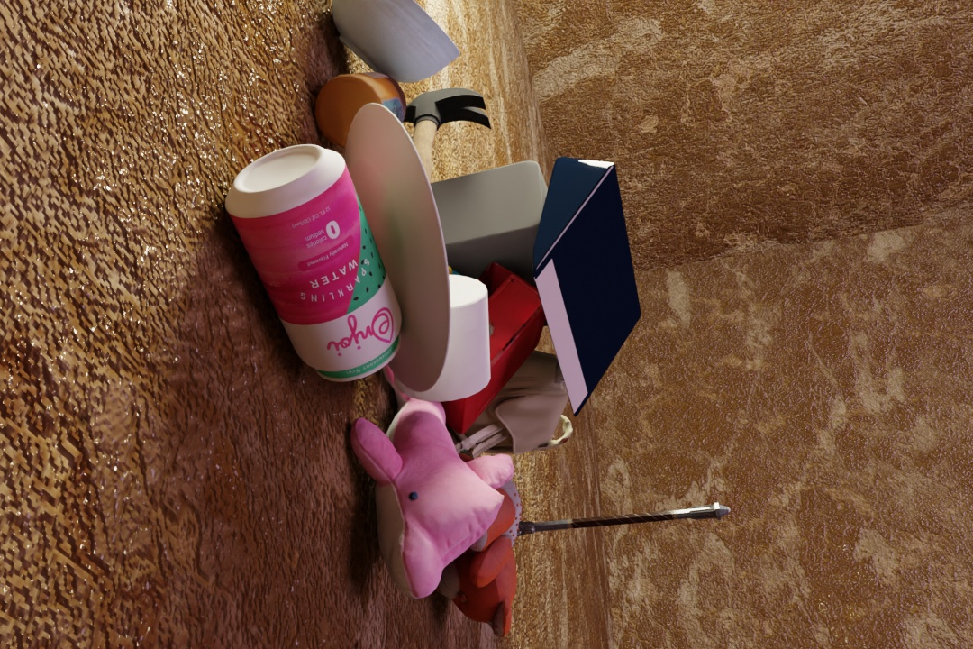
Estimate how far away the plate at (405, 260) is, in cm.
69.4
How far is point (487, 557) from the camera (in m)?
0.85
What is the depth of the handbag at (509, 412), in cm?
106.8
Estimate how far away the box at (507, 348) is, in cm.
91.8
